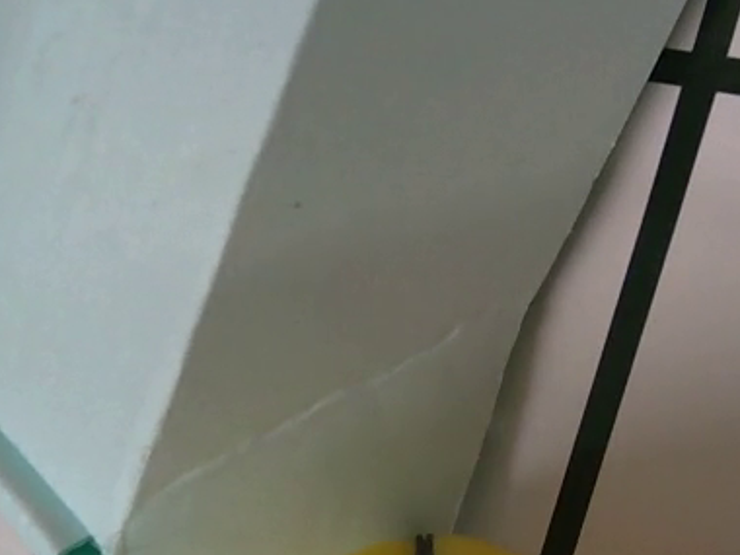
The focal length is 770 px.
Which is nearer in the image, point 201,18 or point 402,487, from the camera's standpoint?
point 201,18

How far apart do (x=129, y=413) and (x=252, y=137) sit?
2.9cm

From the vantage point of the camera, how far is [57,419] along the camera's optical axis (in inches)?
3.18

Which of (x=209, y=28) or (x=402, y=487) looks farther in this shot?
(x=402, y=487)

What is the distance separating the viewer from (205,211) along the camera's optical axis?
0.228 ft

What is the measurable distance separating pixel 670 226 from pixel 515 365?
2.6 centimetres

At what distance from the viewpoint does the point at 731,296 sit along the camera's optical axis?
0.273ft

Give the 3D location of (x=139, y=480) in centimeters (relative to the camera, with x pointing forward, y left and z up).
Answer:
(7.4, 2.2, -1.9)

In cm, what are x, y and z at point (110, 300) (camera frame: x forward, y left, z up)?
(7.7, 2.5, -0.2)

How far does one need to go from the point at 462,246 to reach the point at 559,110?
0.058 feet

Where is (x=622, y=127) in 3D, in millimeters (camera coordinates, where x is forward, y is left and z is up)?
(89, -30, 18)

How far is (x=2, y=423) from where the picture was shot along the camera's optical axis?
0.087 m

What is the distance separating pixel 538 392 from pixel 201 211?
4.9cm

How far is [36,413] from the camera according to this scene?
0.273ft

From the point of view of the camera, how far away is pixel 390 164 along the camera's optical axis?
7.3 centimetres

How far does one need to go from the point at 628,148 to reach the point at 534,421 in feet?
0.116

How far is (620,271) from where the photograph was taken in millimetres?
91

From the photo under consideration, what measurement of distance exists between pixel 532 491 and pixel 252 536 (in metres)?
0.036

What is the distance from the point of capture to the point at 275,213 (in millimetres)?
69

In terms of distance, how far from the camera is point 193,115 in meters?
0.071
